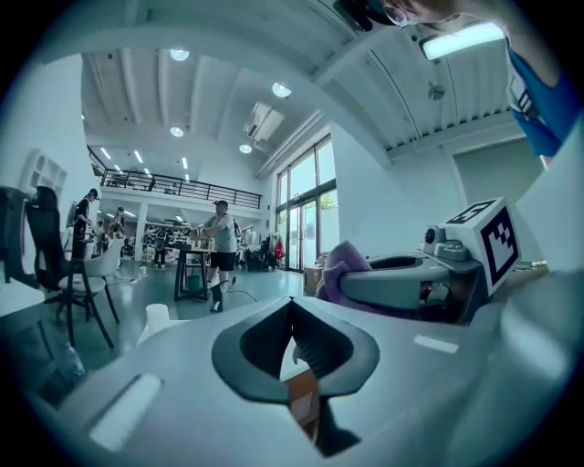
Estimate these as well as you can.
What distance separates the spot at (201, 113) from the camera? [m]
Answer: 3.93
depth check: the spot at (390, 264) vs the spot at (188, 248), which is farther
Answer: spot at (188, 248)
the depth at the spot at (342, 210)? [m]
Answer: 3.10
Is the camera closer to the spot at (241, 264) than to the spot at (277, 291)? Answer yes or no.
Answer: No
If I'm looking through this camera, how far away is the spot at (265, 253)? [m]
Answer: 5.14
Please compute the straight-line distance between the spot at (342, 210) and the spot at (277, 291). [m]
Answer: 2.34
